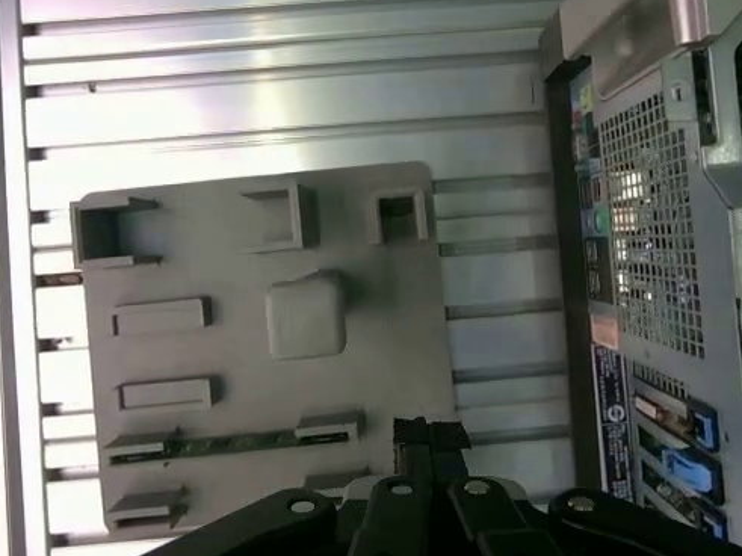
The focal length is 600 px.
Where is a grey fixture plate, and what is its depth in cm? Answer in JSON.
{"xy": [363, 299], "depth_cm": 36.6}
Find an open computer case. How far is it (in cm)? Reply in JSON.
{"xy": [667, 240], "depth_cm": 25.7}
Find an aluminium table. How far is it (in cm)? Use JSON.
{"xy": [289, 29], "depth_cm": 37.9}
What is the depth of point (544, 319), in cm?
37.5
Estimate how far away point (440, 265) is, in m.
0.370
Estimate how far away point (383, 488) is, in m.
0.112
